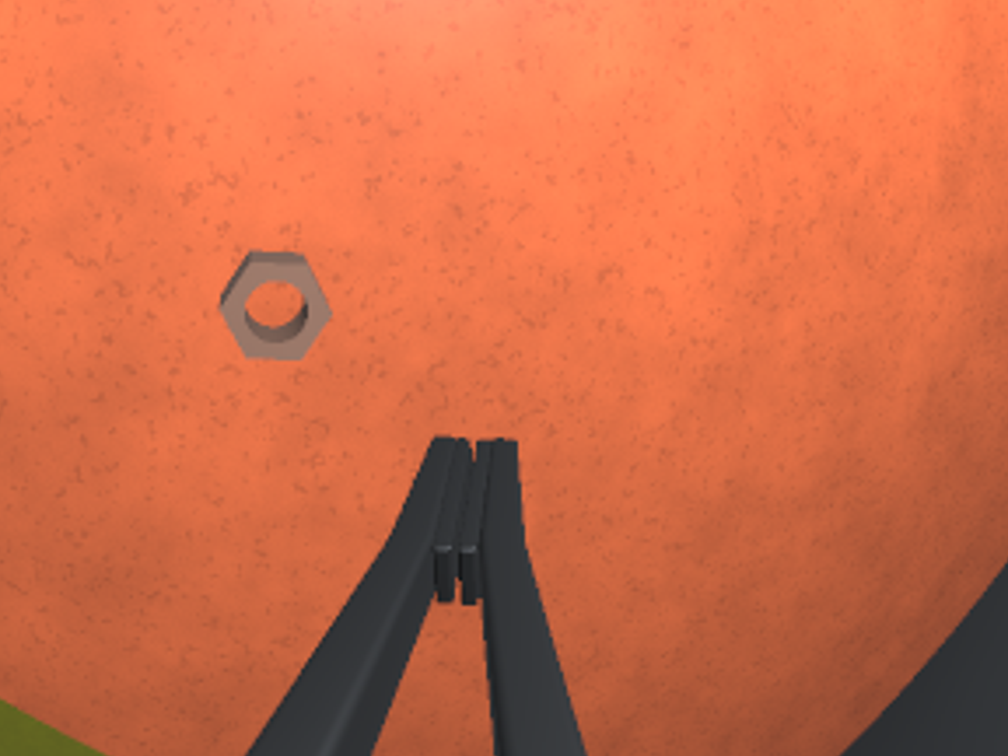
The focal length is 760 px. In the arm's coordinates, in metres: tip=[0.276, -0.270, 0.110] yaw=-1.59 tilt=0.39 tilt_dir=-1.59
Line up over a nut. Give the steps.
Nut: pixel (288, 334)
Where the gripper would land: (328, 232)
Gap right in the image ≈ -0.020 m
Gap up in the image ≈ -0.037 m
Image right, in the arm's axes = (cos(yaw), sin(yaw)) = (cos(-1.59), sin(-1.59)) = (-0.019, -1.000)
Image up, in the arm's axes = (-sin(yaw), cos(yaw)) = (1.000, -0.019)
Move = gap right · image right + gap up · image up = -0.020 · (-0.019, -1.000) + (-0.037) · (1.000, -0.019) = (-0.037, 0.021) m
Target = tip + move = (0.276, -0.270) + (-0.037, 0.021) = (0.239, -0.249) m
Distance to move = √((-0.037)² + 0.021²) = 0.043 m
Lined up before moving (within 0.02 m)? 0.043 ≥ 0.02, so no
